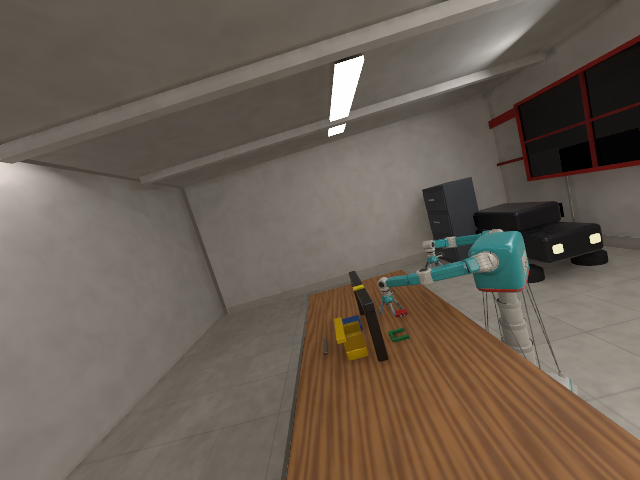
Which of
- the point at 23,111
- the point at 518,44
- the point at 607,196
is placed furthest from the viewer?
the point at 607,196

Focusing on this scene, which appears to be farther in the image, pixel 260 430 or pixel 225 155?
pixel 225 155

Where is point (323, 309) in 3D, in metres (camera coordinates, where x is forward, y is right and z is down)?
(2.233, 0.033, 0.654)

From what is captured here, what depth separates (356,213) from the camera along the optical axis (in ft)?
17.95

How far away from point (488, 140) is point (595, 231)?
3.06 meters

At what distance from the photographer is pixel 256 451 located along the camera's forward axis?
1990 mm

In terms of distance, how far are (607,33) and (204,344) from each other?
298.42 inches

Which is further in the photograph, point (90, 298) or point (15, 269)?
point (90, 298)

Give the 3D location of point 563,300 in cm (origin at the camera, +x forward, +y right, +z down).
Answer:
(273.9, 280.9, 69.8)

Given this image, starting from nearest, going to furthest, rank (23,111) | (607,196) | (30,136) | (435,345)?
(435,345), (23,111), (30,136), (607,196)

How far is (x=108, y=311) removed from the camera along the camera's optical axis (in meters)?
3.17

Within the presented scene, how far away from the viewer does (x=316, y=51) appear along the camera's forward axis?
2068 millimetres

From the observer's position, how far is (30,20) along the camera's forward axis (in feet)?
4.18

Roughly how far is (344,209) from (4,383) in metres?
5.14

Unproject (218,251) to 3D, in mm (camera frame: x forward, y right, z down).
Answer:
(5586, -2389, 271)

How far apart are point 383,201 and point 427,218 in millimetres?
1098

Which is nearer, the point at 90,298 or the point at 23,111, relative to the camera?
the point at 23,111

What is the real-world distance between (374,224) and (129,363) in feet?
16.16

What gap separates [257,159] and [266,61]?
301.7cm

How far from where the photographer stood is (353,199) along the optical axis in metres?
5.43

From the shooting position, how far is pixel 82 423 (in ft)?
8.38

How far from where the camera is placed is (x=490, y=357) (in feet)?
3.69

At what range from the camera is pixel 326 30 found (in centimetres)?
196.5
